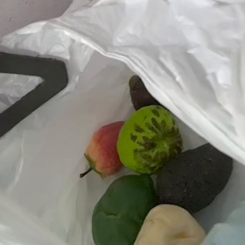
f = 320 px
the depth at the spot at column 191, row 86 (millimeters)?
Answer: 152 millimeters.
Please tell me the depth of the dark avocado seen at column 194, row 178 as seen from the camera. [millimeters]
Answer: 343 millimeters.
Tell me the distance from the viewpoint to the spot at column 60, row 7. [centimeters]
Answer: 71.1 centimeters.
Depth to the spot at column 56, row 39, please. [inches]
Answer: 7.7 inches.
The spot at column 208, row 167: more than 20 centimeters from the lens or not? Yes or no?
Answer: Yes.
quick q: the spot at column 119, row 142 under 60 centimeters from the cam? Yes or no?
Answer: Yes.
